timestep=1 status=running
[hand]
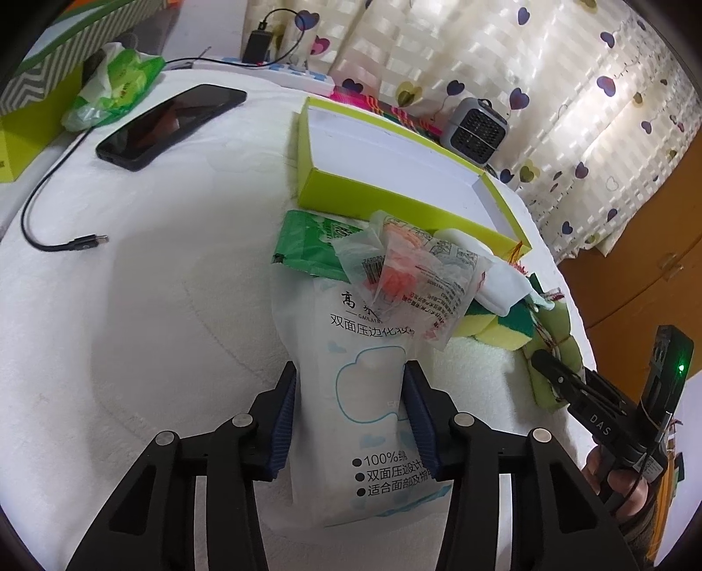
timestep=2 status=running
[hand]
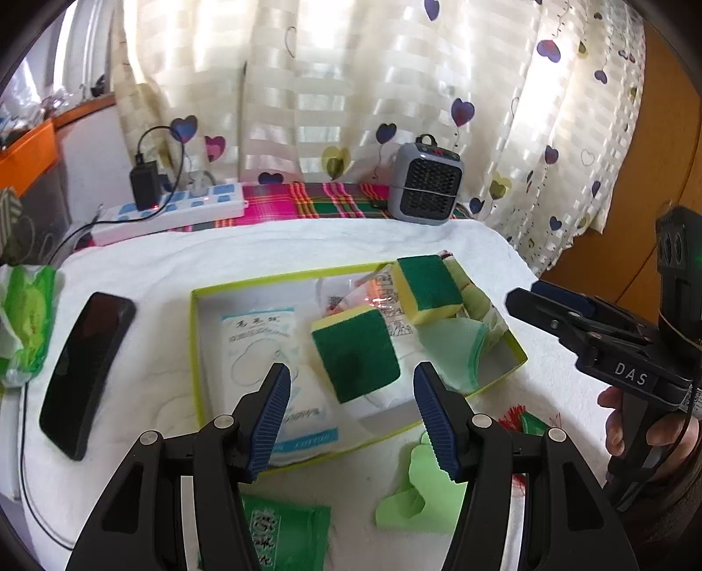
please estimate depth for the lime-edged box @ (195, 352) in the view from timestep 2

Around 168 millimeters.

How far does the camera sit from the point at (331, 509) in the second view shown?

Around 142 millimeters.

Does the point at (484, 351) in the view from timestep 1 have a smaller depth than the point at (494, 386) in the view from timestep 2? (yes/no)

Yes.

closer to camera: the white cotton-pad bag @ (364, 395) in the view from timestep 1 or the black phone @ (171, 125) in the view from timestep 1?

The white cotton-pad bag.

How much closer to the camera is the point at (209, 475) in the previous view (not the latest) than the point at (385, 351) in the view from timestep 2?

125 millimeters.

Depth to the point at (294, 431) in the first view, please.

Around 92 millimeters.

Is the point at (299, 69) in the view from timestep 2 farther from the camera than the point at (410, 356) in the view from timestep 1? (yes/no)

Yes.

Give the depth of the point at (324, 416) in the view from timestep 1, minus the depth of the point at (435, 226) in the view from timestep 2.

-341 millimeters.

